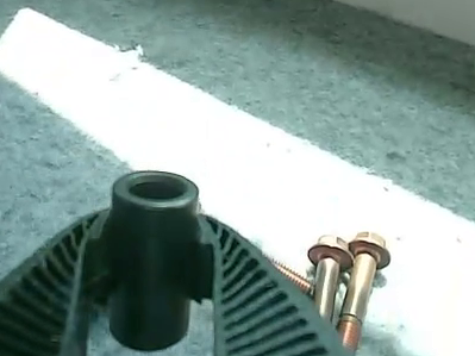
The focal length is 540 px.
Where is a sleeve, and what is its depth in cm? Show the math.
Location: (152, 257)
Endpoints: (155, 172), (155, 350)
Span in the image = 350 - 172 = 178 px
Physical span ~ 3.9 cm
Distance from the camera = focal length * physical span / span in the image = 540 * 3.9 / 178 = 11.8 cm
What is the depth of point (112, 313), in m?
0.121
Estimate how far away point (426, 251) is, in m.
0.264
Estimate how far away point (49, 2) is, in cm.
46.2
